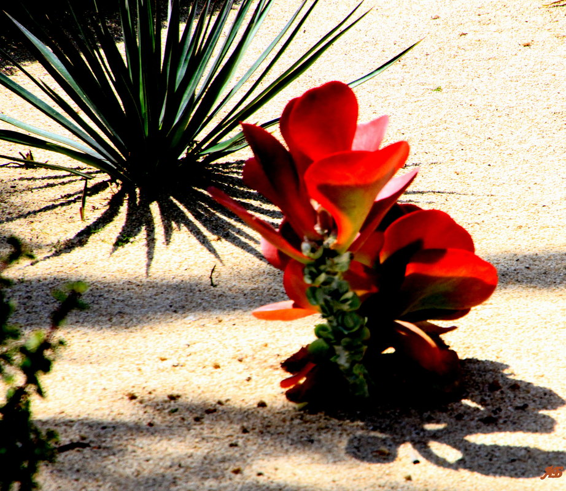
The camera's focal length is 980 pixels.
distance camera the succulent rosette
=> around 1.09 meters
The point at [24, 289] or the flower stem: which one is nearer the camera?
=> the flower stem
I need the actual distance from the point at [403, 387] to the point at [31, 285], not the on-screen one.
=> around 0.61 meters
